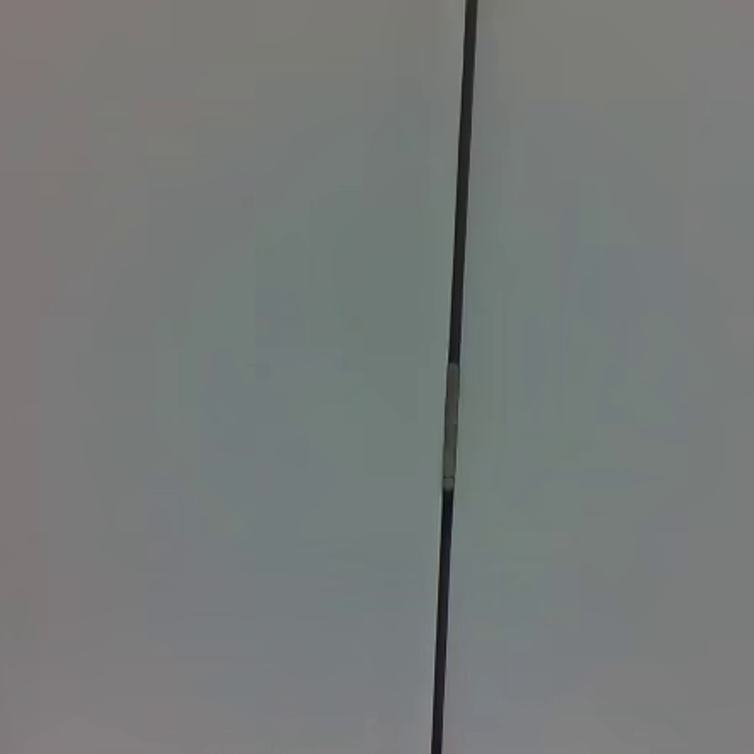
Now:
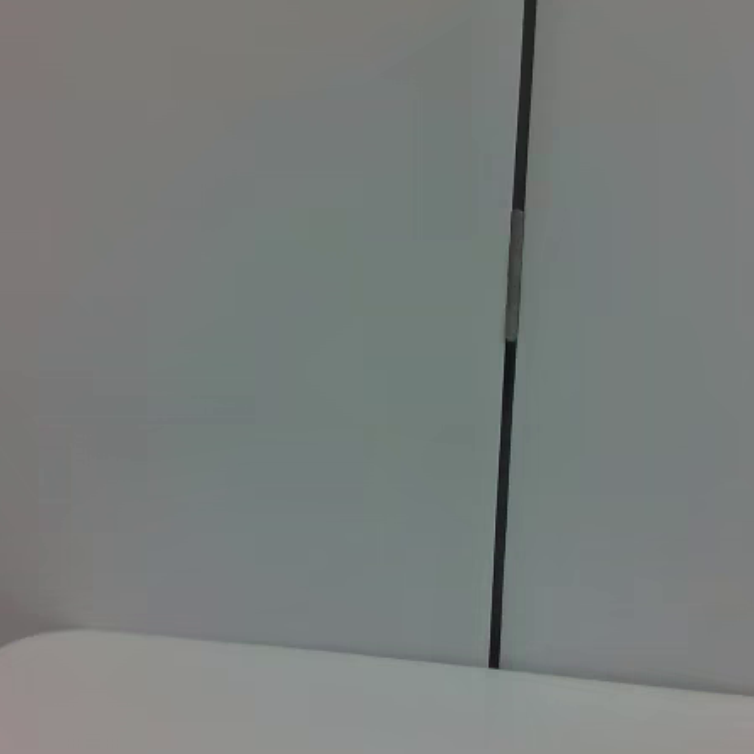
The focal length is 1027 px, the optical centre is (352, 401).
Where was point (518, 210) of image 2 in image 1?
[453, 364]
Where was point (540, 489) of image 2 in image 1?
[477, 632]
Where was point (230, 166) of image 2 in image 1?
[180, 317]
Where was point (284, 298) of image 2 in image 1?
[230, 442]
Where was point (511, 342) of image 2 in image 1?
[448, 491]
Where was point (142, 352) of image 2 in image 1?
[89, 493]
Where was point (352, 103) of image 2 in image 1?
[297, 263]
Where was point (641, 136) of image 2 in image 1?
[567, 299]
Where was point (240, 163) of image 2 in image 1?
[190, 314]
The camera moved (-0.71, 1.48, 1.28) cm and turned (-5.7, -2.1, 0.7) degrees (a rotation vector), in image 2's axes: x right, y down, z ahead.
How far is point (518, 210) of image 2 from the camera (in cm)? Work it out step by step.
Same point in image 1: (453, 364)
Lens distortion: small
Without the rotation = (453, 364) rotated by (5.7, 2.1, -0.7) degrees = (491, 259)
Shift in y = 259 - 210 = 49 px
Pixels from centre = 259 - 401 = -142 px
Depth = (focal length * move down - pixels from centre * move ahead) / shift = (1027 * 1.48 - (-142) * 1.28) / 49 = (1519.96 - (-181.76)) / 49 = 1701.72 / 49 = 34.7 cm
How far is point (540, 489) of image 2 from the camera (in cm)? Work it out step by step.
Same point in image 1: (477, 632)
Lens distortion: small
Without the rotation = (477, 632) rotated by (5.7, 2.1, -0.7) degrees = (515, 526)
Shift in y = 526 - 489 = 37 px
Pixels from centre = 526 - 401 = 125 px
Depth = (focal length * move down - pixels from centre * move ahead) / shift = (1027 * 1.48 - 125 * 1.28) / 37 = (1519.96 - 160) / 37 = 1359.96 / 37 = 36.8 cm
